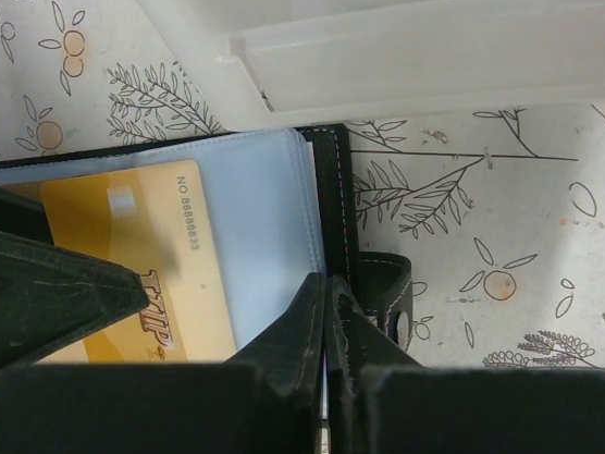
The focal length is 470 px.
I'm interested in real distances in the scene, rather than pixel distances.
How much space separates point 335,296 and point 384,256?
3.3 cm

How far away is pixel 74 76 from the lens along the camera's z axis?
0.18 meters

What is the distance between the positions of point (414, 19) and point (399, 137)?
0.165ft

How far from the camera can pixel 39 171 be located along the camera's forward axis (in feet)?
0.61

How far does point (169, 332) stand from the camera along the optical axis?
0.549 ft

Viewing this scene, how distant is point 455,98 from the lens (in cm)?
10.2

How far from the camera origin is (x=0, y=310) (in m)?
0.13

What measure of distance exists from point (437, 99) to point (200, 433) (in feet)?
0.30

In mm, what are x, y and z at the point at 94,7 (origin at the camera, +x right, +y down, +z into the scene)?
(-73, -77, 169)

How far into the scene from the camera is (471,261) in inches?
5.47

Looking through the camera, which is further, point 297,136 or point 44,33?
point 44,33

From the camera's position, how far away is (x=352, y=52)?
0.10 m

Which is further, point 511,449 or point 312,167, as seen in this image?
point 312,167

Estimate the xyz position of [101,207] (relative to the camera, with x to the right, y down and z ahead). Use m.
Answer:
(-0.067, -0.007, 0.161)

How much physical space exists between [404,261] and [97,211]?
4.05 inches

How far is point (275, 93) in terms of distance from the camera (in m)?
0.11

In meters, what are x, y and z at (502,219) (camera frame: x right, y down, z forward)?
(0.058, -0.002, 0.134)

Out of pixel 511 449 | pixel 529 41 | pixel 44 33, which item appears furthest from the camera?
pixel 44 33

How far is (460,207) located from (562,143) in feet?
0.11

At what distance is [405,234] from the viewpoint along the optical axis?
145mm

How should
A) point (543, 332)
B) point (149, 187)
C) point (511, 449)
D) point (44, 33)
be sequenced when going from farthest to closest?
point (44, 33), point (149, 187), point (543, 332), point (511, 449)

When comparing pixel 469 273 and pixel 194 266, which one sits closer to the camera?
pixel 469 273
